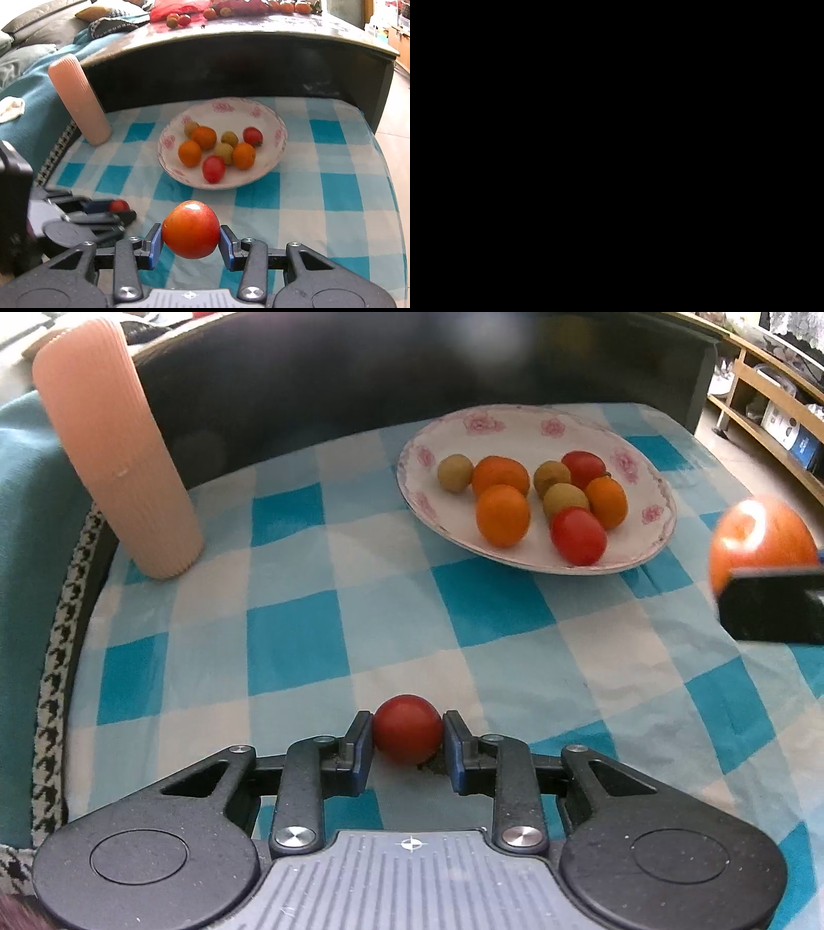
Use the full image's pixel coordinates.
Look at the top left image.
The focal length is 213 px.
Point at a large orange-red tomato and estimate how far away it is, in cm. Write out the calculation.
Location: (191, 229)
Opposite edges: (172, 210), (213, 251)
Apparent span = √((213 - 172)² + (251 - 210)²) = 58 px
Physical span ≈ 3.7 cm
Distance from the camera = focal length × physical span / apparent span = 213 × 3.7 / 58 = 13.6 cm
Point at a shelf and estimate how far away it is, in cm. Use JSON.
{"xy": [228, 26], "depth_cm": 29.4}
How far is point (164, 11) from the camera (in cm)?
58.4
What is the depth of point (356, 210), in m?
0.20
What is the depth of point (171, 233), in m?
0.13
